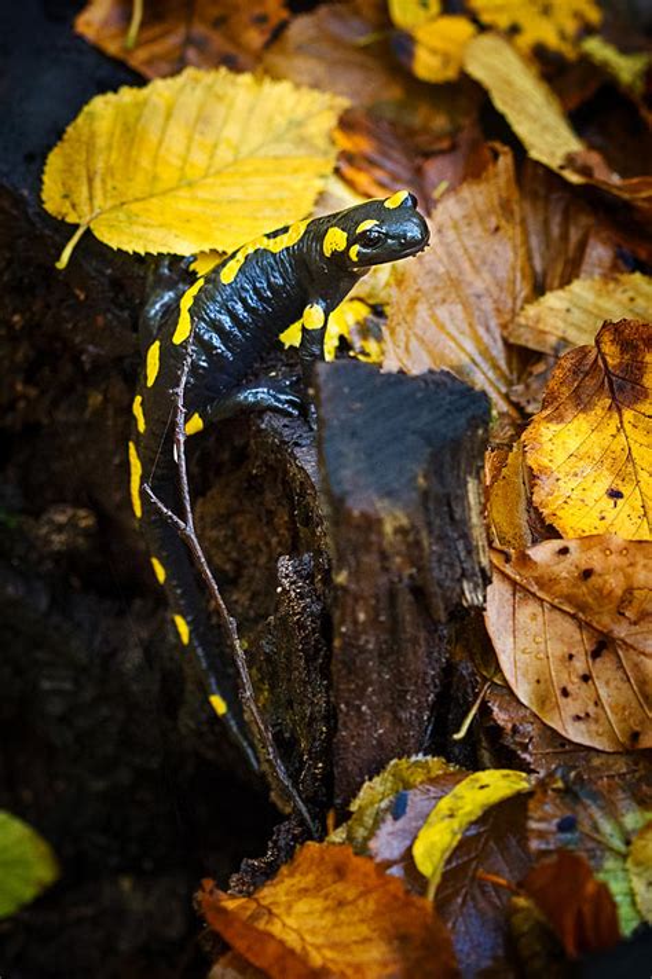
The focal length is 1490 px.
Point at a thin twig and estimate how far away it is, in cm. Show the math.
Position in the image: (216, 598)
Opposite edges: (187, 347), (315, 833)
Size in the image = sqrt((315 - 187)^2 + (833 - 347)^2) = 503 px
True size ≈ 10.2 cm
Distance from the camera = focal length * true size / size in the image = 1490 * 10.2 / 503 = 30.2 cm
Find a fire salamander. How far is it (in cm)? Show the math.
Position in the image: (229, 356)
Opposite edges: (179, 637), (311, 220)
Size in the image = sqrt((311 - 179)^2 + (637 - 220)^2) = 437 px
True size ≈ 10.5 cm
Distance from the camera = focal length * true size / size in the image = 1490 * 10.5 / 437 = 35.8 cm
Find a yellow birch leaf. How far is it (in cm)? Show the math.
Position in the image: (191, 162)
Opposite edges: (43, 190), (329, 138)
Size in the image = sqrt((329 - 43)^2 + (190 - 138)^2) = 291 px
True size ≈ 7.3 cm
Distance from the camera = focal length * true size / size in the image = 1490 * 7.3 / 291 = 37.4 cm
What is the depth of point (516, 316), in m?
0.356
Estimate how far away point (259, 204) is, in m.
0.368
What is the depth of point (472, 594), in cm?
27.2
